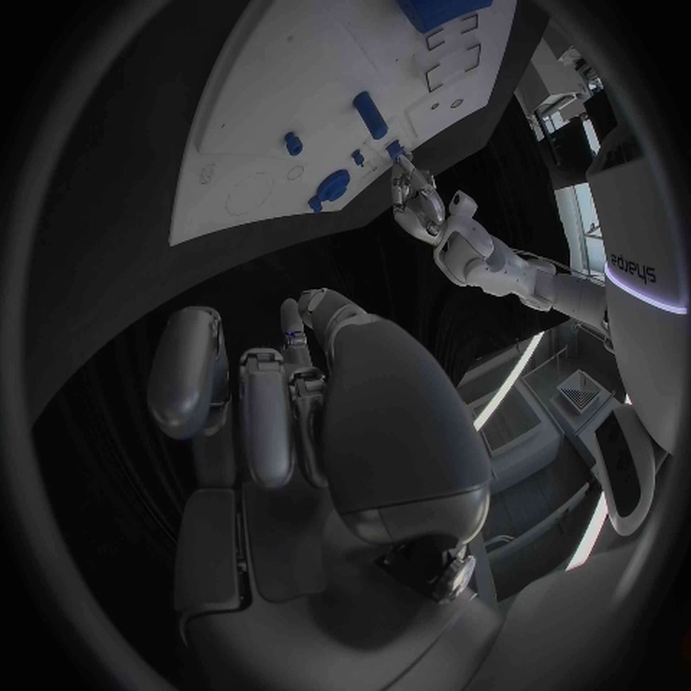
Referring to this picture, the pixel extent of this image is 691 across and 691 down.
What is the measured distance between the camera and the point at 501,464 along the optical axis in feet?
6.568

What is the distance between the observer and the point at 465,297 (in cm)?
118.1

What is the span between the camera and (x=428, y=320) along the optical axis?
1.129 meters

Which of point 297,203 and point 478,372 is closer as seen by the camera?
point 297,203

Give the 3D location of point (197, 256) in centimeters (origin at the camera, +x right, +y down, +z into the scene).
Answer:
(-19.9, -9.8, 21.5)

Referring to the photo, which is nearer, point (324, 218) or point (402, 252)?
point (324, 218)

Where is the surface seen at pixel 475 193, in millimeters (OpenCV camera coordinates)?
(838, -753, 891)

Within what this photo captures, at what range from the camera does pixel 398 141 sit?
0.230m

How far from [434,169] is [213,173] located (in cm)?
69.2

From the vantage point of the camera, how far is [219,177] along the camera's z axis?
0.127 metres

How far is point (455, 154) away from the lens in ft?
1.481

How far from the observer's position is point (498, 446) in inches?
83.42

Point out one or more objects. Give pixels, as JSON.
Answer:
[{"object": "board", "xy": [275, 87]}]

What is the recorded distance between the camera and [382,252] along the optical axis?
0.904 m

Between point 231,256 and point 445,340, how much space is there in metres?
1.371

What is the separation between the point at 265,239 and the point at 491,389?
11.169ft

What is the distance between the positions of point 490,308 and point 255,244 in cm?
162.4

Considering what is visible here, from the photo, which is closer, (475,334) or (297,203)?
(297,203)
